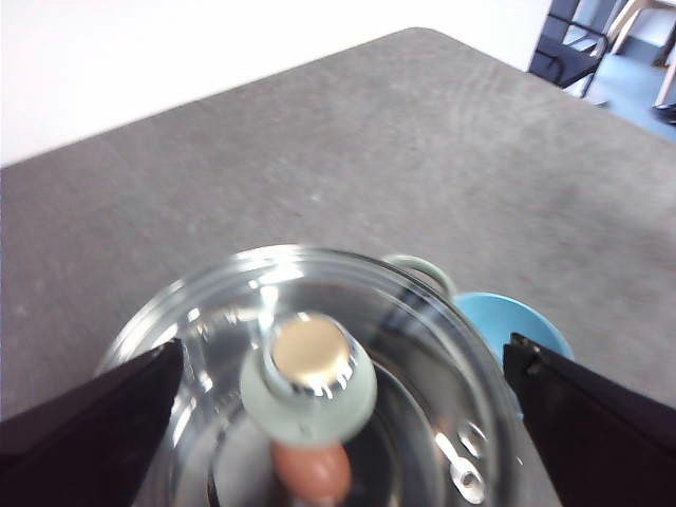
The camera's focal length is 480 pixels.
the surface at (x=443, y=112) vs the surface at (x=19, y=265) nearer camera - the surface at (x=19, y=265)
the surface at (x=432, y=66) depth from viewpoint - 89 centimeters
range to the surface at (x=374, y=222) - 59 centimeters
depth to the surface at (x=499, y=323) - 45 centimeters
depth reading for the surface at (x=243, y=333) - 34 centimeters
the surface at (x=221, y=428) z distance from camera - 35 centimeters
